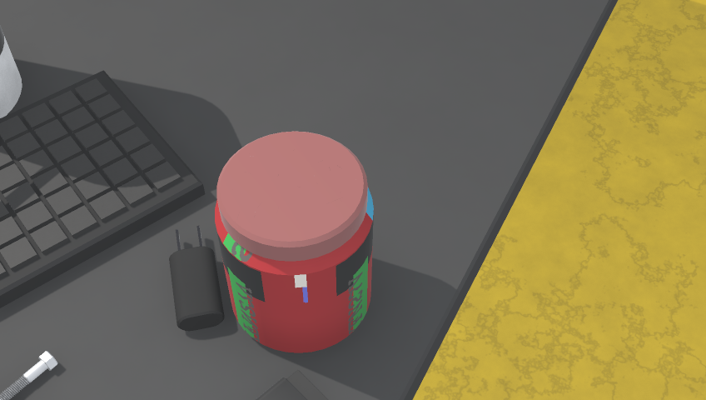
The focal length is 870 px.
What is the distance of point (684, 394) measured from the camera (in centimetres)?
131.5

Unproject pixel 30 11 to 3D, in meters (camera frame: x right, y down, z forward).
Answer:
(-0.245, -0.143, 0.660)

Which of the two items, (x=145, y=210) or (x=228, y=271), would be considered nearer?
(x=228, y=271)

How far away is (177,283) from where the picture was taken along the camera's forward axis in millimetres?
487

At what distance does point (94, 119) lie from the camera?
0.564 meters

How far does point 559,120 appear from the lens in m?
1.677

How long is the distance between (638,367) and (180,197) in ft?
3.328

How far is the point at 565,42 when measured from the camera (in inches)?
25.09

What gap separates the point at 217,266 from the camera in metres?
0.512

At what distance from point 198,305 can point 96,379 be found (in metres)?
0.066

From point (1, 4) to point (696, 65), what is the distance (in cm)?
148.2

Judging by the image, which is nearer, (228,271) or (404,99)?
(228,271)

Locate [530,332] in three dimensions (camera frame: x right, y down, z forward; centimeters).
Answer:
(28.3, 21.2, 138.2)

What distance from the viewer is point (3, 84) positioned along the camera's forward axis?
57.9cm

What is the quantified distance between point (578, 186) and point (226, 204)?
1.252m

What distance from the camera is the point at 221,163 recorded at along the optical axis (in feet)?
1.847

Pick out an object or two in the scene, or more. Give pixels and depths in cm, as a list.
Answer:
- bolt (30,375): 46.0 cm
- charger (196,287): 48.4 cm

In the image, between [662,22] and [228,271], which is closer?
[228,271]
